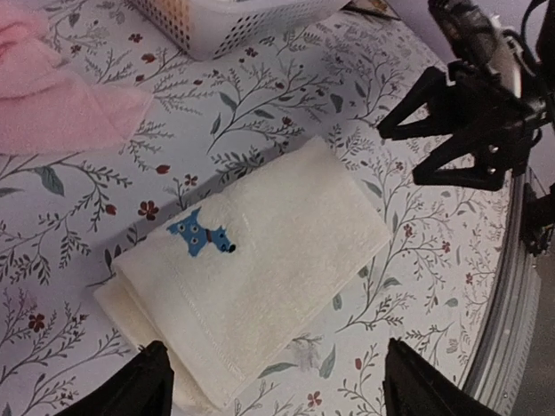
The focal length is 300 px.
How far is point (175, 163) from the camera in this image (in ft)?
0.830

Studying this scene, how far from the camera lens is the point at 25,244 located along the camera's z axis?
0.178 m

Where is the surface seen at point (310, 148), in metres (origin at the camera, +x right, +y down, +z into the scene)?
(0.033, -0.059, 0.292)

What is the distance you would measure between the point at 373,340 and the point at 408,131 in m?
0.198

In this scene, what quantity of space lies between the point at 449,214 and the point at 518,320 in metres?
0.243

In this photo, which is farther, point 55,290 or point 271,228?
point 271,228

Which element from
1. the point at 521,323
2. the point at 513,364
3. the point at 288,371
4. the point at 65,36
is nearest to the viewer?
the point at 288,371

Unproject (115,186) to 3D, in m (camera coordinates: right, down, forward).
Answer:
(-0.133, -0.018, 0.224)

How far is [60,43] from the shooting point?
244 millimetres

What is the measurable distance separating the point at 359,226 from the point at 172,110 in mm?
212

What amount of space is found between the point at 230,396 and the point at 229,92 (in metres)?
0.284

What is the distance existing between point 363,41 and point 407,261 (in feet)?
1.258

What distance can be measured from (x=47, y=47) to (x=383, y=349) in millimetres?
431

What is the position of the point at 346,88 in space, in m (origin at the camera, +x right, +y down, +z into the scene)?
(0.094, -0.163, 0.386)

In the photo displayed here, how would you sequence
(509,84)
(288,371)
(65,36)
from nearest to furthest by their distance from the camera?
1. (509,84)
2. (288,371)
3. (65,36)

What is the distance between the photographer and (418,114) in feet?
1.444

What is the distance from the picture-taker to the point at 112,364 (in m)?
0.176

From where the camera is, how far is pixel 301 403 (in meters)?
0.216

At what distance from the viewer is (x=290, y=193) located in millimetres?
268

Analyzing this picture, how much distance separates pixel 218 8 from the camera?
201mm

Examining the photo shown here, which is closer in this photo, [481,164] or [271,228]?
[481,164]

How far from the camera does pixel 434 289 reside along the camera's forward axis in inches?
12.51

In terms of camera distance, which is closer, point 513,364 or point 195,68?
point 195,68
